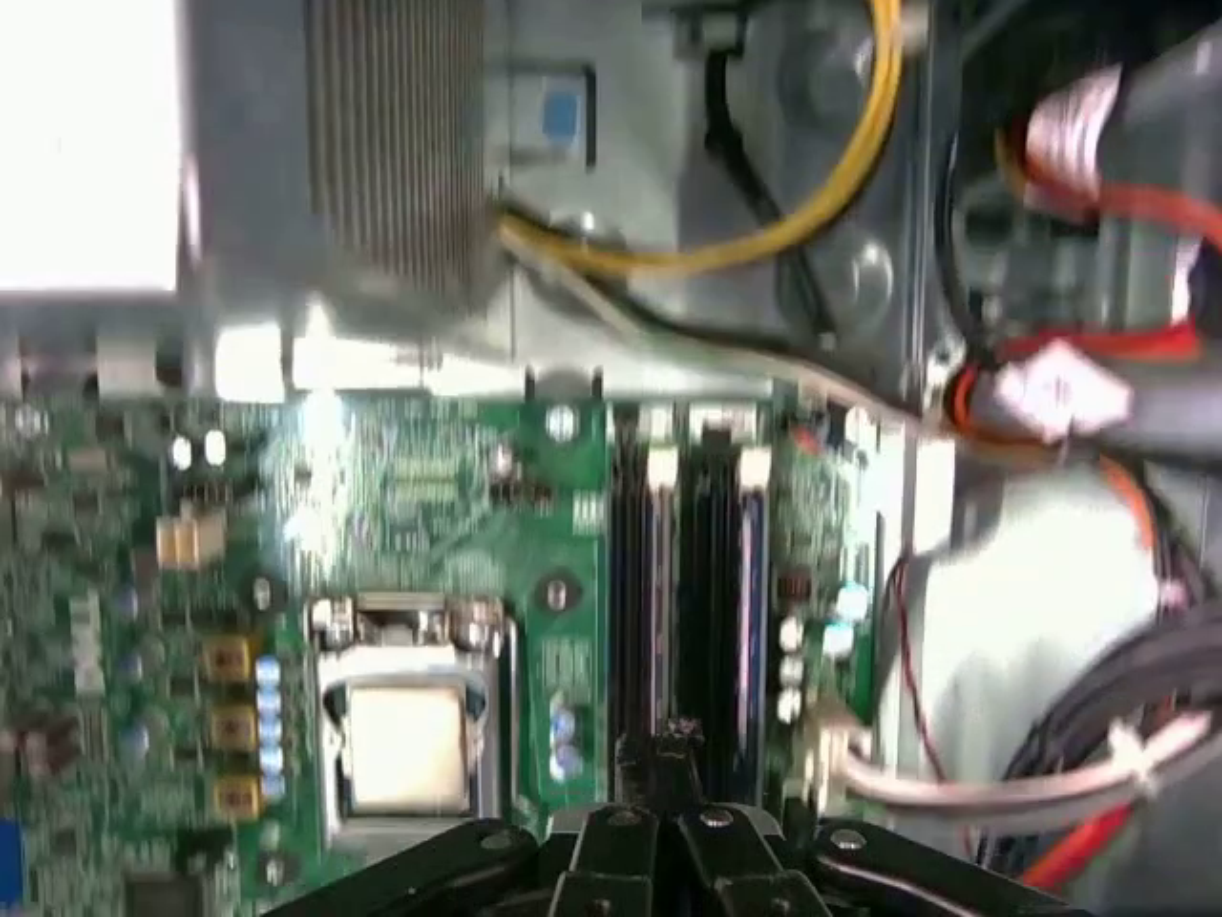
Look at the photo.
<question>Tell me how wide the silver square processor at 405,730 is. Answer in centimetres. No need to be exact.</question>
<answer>3 centimetres</answer>
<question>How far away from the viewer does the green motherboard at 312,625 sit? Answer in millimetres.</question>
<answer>190 millimetres</answer>
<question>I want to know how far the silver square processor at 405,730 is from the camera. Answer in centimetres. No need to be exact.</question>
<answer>19 centimetres</answer>
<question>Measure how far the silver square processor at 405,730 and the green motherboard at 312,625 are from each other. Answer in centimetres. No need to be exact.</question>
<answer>4 centimetres</answer>
